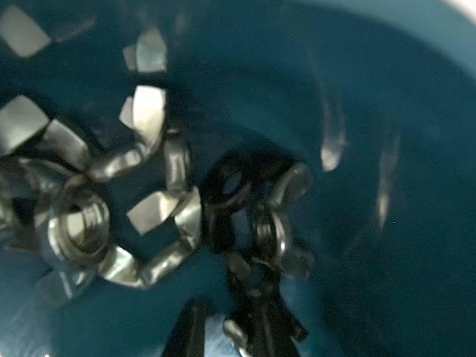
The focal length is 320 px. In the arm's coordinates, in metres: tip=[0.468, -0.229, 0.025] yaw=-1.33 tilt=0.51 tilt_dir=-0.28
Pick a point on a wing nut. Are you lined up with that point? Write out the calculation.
Wing nut: at (277, 225)
Where the gripper would land: (227, 312)
Offset right in the image: about 0.011 m
Offset up in the image: about 0.028 m
Image right, in the arm's axes = (cos(yaw), sin(yaw)) = (cos(-1.33), sin(-1.33)) = (0.238, -0.971)
Image up, in the arm's axes = (-sin(yaw), cos(yaw)) = (0.971, 0.238)
Move = offset right * image right + offset up * image up = 0.011 * (0.238, -0.971) + 0.028 * (0.971, 0.238) = (0.030, -0.004) m
Goal = tip + move = (0.468, -0.229) + (0.030, -0.004) = (0.498, -0.233) m
Length of the move = sqrt(0.030^2 + (-0.004)^2) = 0.030 m
Lined up (within 0.02 m)? 0.030 >= 0.02, so no
